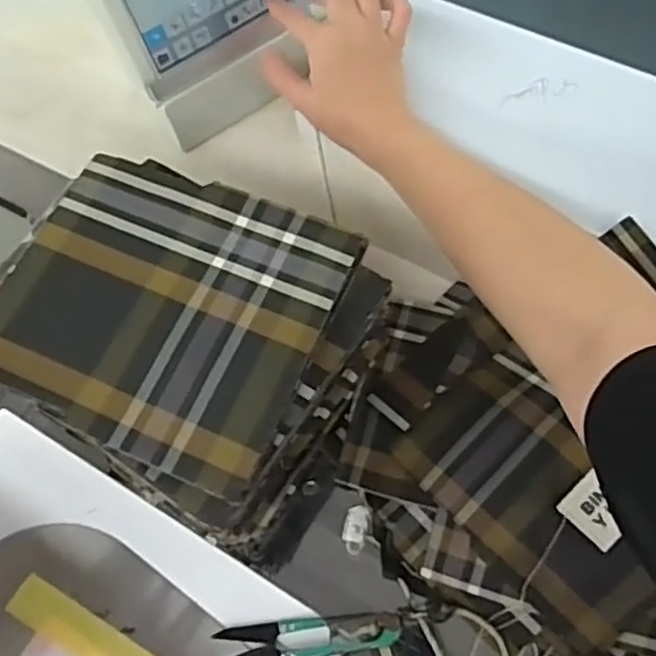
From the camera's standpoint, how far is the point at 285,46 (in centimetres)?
50.7

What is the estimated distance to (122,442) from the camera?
339mm

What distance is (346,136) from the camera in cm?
49.7

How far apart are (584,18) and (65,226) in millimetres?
2227

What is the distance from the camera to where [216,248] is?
0.379 metres

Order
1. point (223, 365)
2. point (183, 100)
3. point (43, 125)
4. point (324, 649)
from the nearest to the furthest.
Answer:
point (223, 365) < point (324, 649) < point (183, 100) < point (43, 125)

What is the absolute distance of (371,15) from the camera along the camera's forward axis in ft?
1.635

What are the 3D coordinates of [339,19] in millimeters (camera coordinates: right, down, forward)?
(8, -217, 497)

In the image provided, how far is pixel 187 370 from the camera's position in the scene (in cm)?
35.4

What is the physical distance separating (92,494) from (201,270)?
172mm

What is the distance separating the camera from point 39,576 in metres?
0.429

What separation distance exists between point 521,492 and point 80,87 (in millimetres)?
496

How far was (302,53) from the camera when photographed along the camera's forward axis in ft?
1.644

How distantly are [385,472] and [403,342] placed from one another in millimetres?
92

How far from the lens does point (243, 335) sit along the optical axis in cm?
35.9

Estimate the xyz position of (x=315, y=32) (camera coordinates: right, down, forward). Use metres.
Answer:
(-0.009, -0.209, 0.501)

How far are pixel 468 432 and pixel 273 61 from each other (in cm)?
29.9

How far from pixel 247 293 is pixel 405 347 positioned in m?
0.151

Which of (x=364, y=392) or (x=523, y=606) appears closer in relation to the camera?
(x=523, y=606)

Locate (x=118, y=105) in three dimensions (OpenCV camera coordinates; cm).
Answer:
(-17.8, -18.9, 60.3)

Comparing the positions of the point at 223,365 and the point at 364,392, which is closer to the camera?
the point at 223,365

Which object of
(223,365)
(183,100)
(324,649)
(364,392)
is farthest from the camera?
(183,100)

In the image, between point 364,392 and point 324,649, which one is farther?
point 364,392
